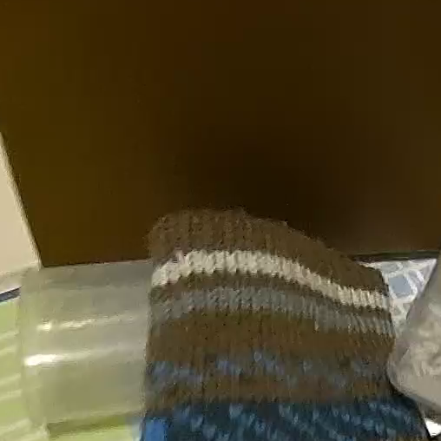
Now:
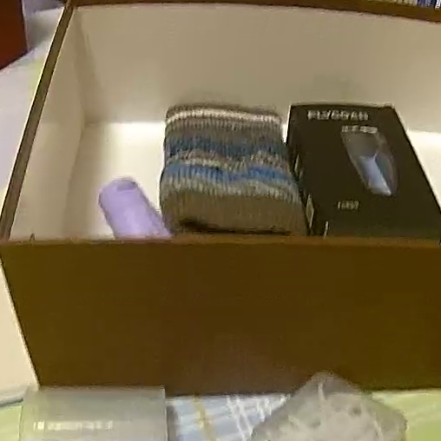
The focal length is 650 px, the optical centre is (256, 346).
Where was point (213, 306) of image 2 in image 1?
[331, 105]
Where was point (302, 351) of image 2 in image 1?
out of view
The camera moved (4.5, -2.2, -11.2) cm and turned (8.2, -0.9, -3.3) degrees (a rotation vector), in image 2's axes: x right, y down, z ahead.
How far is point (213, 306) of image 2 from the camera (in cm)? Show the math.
Same point in image 1: (331, 105)
Lens distortion: too large to triangulate
Depth by eye: about 28.5 cm
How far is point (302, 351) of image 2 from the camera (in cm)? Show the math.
Same point in image 1: out of view, so can't triangulate
Depth by eye: about 32.0 cm
